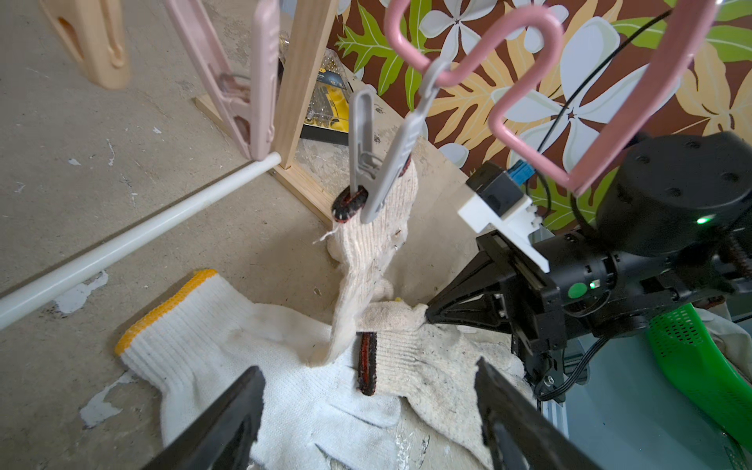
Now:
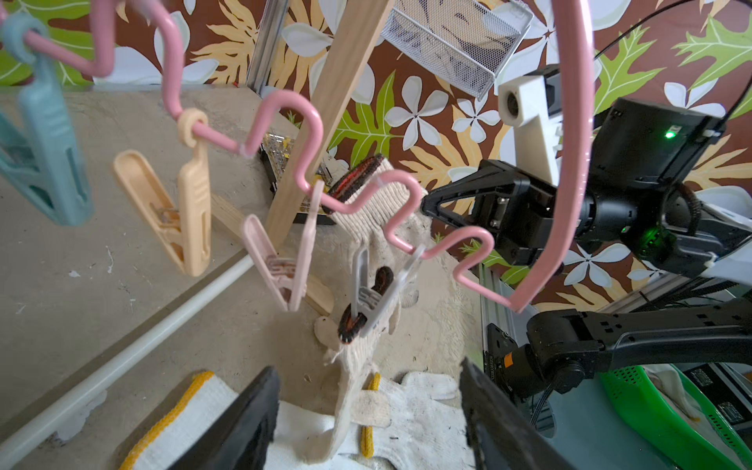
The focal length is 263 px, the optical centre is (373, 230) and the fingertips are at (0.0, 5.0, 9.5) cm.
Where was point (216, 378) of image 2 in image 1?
[219, 277]
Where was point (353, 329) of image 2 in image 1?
[350, 205]
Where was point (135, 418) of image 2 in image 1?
[136, 304]
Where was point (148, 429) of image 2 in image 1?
[146, 313]
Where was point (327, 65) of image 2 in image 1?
out of view
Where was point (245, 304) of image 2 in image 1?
[254, 213]
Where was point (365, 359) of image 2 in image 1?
[371, 259]
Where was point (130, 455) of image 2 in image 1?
[127, 333]
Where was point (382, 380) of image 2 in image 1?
[396, 299]
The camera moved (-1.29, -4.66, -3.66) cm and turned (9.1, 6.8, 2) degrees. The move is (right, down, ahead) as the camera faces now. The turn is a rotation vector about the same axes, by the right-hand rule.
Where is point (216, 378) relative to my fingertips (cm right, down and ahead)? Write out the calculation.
Same point in image 1: (219, 277)
Lens distortion: small
With the camera's turn undone = (219, 277) rotated by (-9.1, -6.8, -2) degrees = (168, 335)
Parallax in x = 168 - 216 = -48 px
Pixels from centre = 168 - 373 = -205 px
Depth = (focal length · move right - pixels from centre · move ahead) / parallax = (263 · (-1.29) - (-205) · (-3.66)) / (-48) = (-339.27 - 750.3) / (-48) = -1089.57 / (-48) = 22.7 cm
Right of the camera ≈ -13.6 cm
Down from the camera ≈ 11.9 cm
From the fingertips = (right, down, depth) - fingertips = (-13.6, 11.9, 22.7) - (0.0, 5.0, 9.5) = (-13.6, 6.9, 13.2) cm
Is that point where the fingertips would close? no
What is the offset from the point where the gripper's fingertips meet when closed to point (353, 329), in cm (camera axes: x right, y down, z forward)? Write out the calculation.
Same point in image 1: (350, 205)
Lens distortion: small, but non-square pixels can throw off triangulation
Depth ≈ 15.7 cm
Right of the camera ≈ -1.2 cm
Down from the camera ≈ 5.6 cm
From the fingertips = (right, down, depth) - fingertips = (-1.2, 5.6, 15.7) - (0.0, 5.0, 9.5) = (-1.2, 0.6, 6.2) cm
Is that point where the fingertips would close? no
